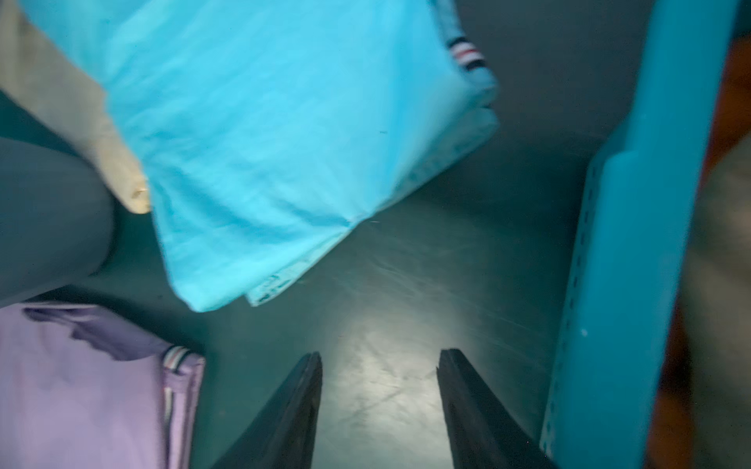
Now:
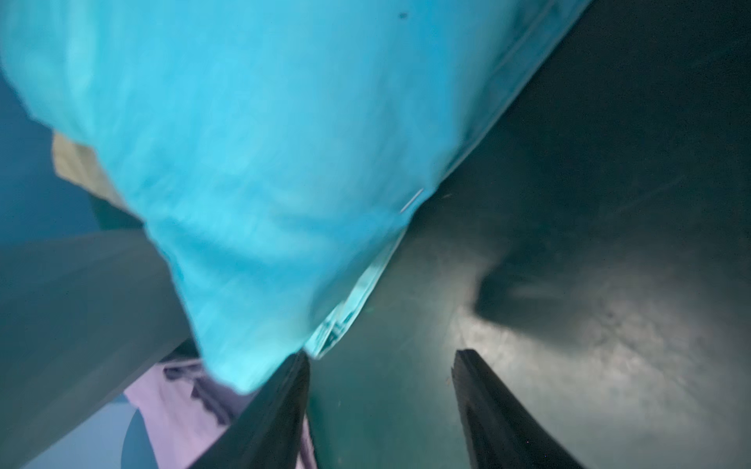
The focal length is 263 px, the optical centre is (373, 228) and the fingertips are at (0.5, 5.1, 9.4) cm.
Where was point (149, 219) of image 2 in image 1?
[153, 161]
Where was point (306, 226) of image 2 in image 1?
[292, 210]
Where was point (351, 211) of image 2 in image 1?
[324, 212]
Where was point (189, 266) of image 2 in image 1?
[185, 207]
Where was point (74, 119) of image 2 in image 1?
[91, 59]
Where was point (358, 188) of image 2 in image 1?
[329, 201]
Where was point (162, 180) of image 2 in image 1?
[180, 139]
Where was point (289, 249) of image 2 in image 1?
[275, 220]
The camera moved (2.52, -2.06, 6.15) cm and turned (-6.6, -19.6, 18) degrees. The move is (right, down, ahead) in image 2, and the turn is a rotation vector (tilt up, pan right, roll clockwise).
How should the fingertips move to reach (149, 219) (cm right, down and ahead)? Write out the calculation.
In image 1: (153, 161)
Lens distortion: small
Without the rotation = (153, 161) rotated by (6.6, 19.6, -18) degrees = (260, 192)
Parallax in x = 260 − 149 = 111 px
Pixels from centre = 260 − 373 = -113 px
Depth = (focal length × move right − pixels from centre × move ahead) / parallax = (263 × 2.52 − (-113) × 6.15) / 111 = (662.76 − (-694.95)) / 111 = 1357.71 / 111 = 12.2 cm
Right of the camera = (x − centre x) × depth / focal length = (149 − 373) × 12.2 / 263 = -10.4 cm
Down from the camera = (y − centre y) × depth / focal length = (219 − 228) × 12.2 / 263 = -0.4 cm
Offset = (right, down, depth) − fingertips = (-10.4, -0.4, 12.2) − (0.5, 5.1, 9.4) = (-10.9, -5.5, 2.8) cm
If I closed now, would that point be between the fingertips? no
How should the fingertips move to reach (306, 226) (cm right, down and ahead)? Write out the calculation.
In image 1: (292, 210)
Lens distortion: small
Without the rotation = (292, 210) rotated by (6.6, 19.6, -18) degrees = (377, 192)
Parallax in x = 377 − 306 = 71 px
Pixels from centre = 377 − 373 = 4 px
Depth = (focal length × move right − pixels from centre × move ahead) / parallax = (263 × 2.52 − 4 × 6.15) / 71 = (662.76 − 24.6) / 71 = 638.16 / 71 = 9.0 cm
Right of the camera = (x − centre x) × depth / focal length = (306 − 373) × 9.0 / 263 = -2.3 cm
Down from the camera = (y − centre y) × depth / focal length = (226 − 228) × 9.0 / 263 = -0.1 cm
Offset = (right, down, depth) − fingertips = (-2.3, -0.1, 9.0) − (0.5, 5.1, 9.4) = (-2.8, -5.2, -0.4) cm
If I closed now, would that point be between the fingertips? no
